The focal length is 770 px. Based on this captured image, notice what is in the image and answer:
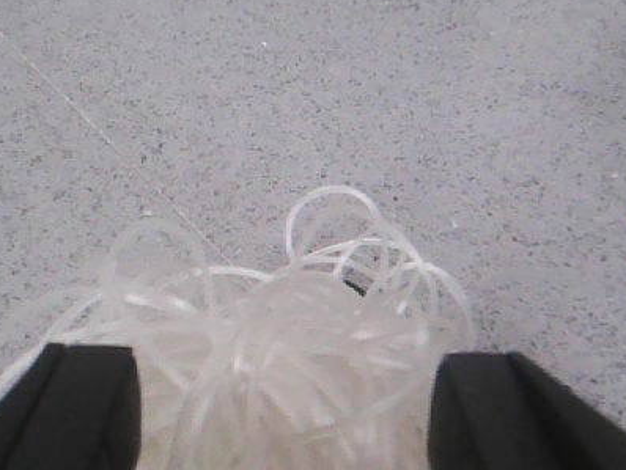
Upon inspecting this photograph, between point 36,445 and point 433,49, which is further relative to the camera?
point 433,49

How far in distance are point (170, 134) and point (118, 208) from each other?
0.044m

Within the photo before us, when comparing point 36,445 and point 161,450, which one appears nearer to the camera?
point 36,445

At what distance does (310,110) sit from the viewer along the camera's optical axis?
13.59 inches

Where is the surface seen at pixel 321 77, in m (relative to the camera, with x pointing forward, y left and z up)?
(0.357, -0.004, 0.073)

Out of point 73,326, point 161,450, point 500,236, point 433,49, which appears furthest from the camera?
point 433,49

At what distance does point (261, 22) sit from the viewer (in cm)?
38.0

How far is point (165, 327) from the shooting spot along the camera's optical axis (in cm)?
20.6

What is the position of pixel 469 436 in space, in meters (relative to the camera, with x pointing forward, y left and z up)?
(0.097, -0.019, -0.025)

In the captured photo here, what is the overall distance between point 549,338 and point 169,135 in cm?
17.7

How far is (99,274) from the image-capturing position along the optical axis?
0.967 feet

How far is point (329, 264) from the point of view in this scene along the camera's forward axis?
0.975 ft

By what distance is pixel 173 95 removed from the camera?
351 mm

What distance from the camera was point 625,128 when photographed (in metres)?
0.338

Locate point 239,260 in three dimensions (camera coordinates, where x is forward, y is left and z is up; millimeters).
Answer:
(299, 28, -10)

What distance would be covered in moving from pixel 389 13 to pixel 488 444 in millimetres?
321

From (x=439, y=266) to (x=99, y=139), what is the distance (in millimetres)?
157

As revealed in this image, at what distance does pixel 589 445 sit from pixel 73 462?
5.7 centimetres

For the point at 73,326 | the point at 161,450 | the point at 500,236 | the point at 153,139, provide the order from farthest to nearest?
the point at 153,139, the point at 500,236, the point at 73,326, the point at 161,450

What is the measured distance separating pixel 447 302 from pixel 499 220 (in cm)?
4.5

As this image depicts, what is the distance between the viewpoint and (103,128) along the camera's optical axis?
13.36 inches

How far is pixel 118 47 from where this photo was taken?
369 millimetres

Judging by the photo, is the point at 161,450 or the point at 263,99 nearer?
the point at 161,450
